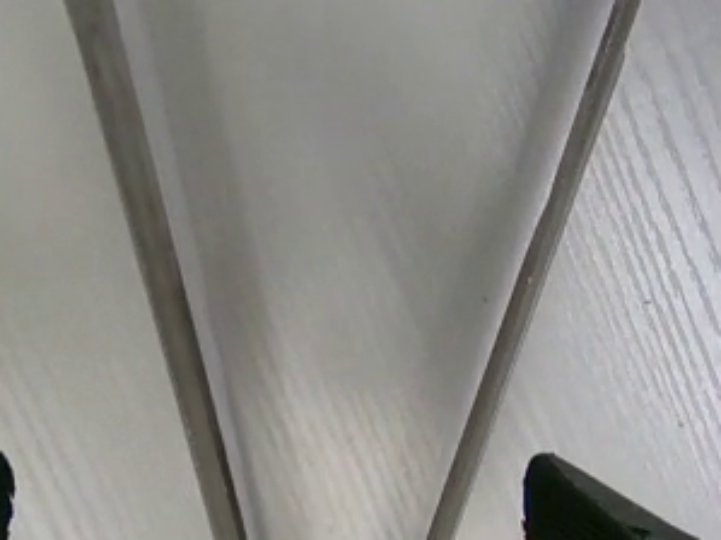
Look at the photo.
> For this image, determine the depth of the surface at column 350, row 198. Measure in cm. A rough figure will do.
21 centimetres.
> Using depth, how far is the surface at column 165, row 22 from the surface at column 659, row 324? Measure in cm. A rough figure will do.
13 centimetres.
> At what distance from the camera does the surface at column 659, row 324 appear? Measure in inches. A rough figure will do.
8 inches.
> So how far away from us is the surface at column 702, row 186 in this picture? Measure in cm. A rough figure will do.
21 centimetres.
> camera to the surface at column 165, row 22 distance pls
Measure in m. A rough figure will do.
0.21 metres.
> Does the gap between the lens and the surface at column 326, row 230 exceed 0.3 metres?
No.
